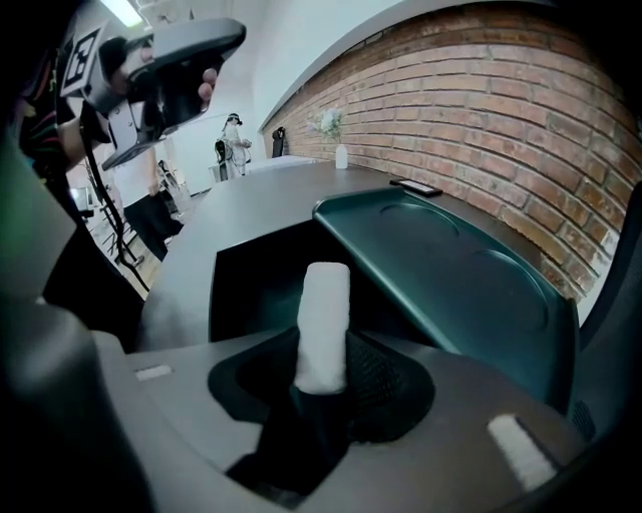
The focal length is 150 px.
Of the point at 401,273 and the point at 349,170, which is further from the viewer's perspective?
the point at 349,170

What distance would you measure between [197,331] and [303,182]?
544 millimetres

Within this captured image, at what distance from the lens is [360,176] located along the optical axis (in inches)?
22.54

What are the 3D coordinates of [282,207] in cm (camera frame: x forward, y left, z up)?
(35.7, 10.3, 12.0)

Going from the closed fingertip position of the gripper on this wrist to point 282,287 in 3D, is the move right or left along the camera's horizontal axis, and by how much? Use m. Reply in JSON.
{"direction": "left", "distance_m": 0.046}

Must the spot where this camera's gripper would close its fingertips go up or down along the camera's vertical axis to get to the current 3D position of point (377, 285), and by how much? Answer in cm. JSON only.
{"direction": "up", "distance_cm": 3.4}

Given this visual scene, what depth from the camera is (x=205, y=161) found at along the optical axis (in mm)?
3173

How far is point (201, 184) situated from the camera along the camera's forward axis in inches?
136.57

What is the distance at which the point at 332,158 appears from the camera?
3.282 feet

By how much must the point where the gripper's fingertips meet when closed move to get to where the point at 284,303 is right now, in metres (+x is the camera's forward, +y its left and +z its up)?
(0.064, 0.040, -0.002)

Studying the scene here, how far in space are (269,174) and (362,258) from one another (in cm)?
85.0

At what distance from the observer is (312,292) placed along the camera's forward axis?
0.104 m

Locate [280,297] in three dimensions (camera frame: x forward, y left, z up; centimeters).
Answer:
(17.6, 5.3, -5.0)

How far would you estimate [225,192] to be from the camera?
21.89 inches

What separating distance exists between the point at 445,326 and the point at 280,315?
152mm

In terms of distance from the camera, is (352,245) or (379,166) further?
(379,166)

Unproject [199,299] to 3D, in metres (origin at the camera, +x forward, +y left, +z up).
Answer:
(0.160, 0.162, -0.056)

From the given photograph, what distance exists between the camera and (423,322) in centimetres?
6.7

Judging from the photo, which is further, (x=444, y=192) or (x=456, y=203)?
(x=444, y=192)

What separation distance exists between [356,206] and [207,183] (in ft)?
17.155

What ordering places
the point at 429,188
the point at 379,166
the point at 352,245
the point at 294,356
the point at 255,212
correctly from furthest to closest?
the point at 379,166 > the point at 429,188 > the point at 255,212 > the point at 352,245 > the point at 294,356

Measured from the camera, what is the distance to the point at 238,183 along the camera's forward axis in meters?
0.659

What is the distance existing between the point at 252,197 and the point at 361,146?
2.134 ft

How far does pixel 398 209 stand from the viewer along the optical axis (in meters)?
0.165

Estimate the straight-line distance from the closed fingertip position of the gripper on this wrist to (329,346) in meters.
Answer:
0.020

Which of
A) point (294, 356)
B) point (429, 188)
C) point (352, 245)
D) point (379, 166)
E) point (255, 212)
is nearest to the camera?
point (294, 356)

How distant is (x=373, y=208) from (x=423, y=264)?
93mm
